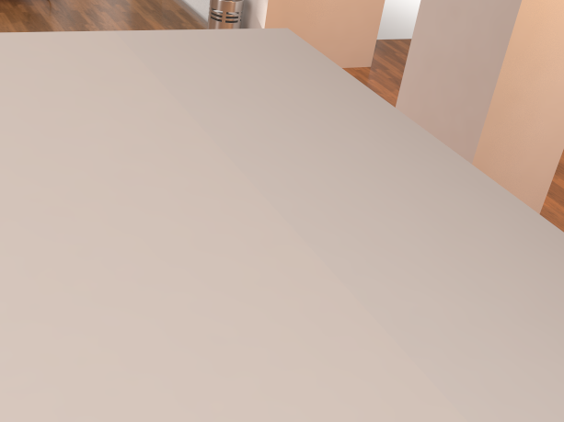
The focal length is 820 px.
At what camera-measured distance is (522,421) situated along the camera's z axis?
0.72ft

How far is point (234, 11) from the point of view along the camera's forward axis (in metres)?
5.99

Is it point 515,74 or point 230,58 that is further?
point 515,74

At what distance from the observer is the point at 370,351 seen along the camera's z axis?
0.77ft

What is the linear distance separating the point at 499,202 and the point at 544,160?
4286 mm

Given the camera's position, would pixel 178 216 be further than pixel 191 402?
Yes

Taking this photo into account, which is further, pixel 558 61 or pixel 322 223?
pixel 558 61

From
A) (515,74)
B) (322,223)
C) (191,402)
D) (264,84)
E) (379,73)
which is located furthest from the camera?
(379,73)

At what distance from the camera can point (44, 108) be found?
0.35 metres

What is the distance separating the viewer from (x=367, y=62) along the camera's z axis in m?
6.53

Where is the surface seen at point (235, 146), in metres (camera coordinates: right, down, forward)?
(-0.02, -0.03, 0.34)

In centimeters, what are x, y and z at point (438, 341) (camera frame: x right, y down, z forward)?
(5, 4, 25)

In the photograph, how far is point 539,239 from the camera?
1.02ft

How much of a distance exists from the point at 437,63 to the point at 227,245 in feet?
13.7

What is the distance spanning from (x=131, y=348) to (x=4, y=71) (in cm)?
20

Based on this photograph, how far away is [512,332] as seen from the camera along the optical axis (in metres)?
0.26

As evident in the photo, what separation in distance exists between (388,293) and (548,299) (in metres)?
0.06

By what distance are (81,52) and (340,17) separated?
5.97 m

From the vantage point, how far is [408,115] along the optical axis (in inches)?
180

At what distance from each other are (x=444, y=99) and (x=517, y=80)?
1.36 ft

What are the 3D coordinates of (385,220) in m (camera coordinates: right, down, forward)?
(0.04, 0.00, 0.31)

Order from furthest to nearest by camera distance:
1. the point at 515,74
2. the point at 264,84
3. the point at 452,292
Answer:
the point at 515,74 > the point at 264,84 > the point at 452,292

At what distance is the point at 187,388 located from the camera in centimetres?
21
